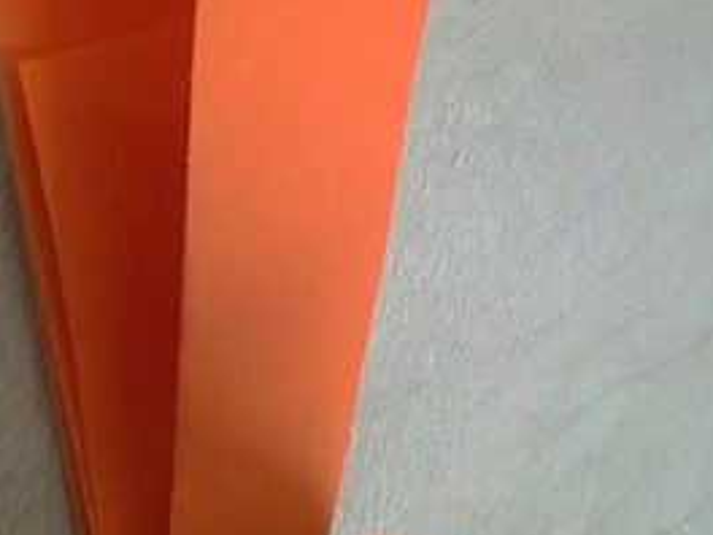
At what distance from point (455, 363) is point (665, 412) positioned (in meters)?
0.06

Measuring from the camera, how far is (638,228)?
15.4 centimetres

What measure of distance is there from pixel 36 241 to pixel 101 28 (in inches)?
0.62

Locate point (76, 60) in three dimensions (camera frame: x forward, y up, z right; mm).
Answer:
(72, 14, -19)

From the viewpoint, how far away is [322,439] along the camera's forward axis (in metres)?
0.09

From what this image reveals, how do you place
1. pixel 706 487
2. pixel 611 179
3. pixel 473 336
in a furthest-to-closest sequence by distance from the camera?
pixel 706 487 → pixel 611 179 → pixel 473 336

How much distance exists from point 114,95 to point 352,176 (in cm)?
2.3

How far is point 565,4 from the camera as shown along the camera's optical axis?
130mm

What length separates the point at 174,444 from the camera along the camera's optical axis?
83mm

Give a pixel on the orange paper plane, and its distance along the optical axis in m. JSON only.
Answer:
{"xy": [290, 49], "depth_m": 0.082}

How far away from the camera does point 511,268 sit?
0.13 meters

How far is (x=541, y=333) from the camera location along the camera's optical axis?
135 millimetres

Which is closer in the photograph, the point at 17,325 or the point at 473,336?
the point at 17,325

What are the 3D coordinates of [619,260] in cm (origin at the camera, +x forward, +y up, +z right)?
(15.0, 0.1, 3.7)

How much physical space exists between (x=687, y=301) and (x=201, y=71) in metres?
0.12

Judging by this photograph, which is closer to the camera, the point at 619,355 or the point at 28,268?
the point at 28,268

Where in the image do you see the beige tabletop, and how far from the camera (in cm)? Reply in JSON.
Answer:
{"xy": [695, 239], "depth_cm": 17.2}

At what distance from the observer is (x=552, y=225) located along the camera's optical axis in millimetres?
134

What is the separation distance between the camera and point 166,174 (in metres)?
0.08
